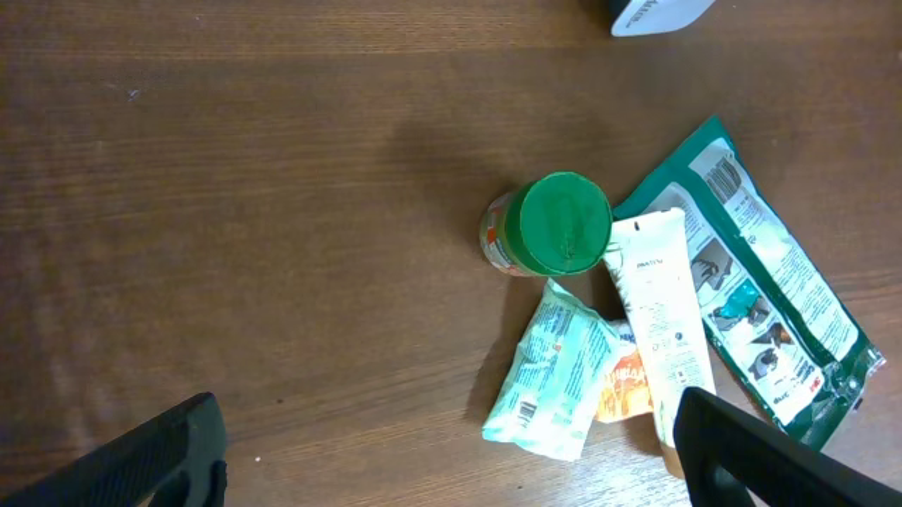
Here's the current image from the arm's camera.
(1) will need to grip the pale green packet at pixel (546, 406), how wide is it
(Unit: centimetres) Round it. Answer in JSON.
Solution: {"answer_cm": 7}
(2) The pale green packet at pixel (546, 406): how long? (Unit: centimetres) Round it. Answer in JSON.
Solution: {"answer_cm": 12}
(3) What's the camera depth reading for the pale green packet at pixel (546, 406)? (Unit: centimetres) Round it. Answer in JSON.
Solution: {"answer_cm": 34}
